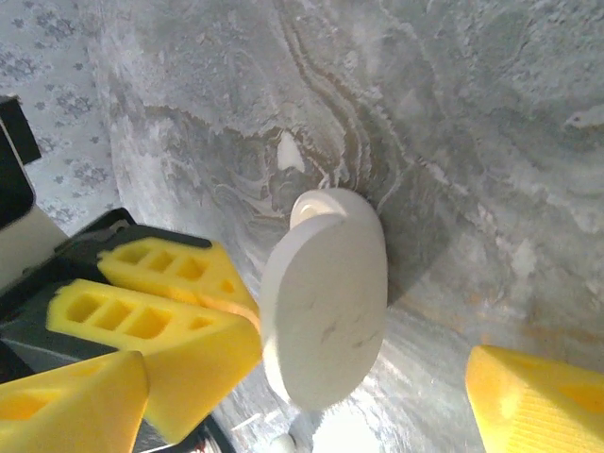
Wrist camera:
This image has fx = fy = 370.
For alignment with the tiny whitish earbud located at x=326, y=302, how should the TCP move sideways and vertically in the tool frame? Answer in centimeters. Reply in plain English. About 0.5 cm right and 1.2 cm up.
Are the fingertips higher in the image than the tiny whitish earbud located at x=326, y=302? No.
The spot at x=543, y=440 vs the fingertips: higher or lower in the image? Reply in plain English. In the image, the spot at x=543, y=440 appears lower than the fingertips.
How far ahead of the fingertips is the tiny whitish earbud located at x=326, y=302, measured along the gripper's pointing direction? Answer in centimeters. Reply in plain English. Roughly 1.0 cm ahead of the tips.
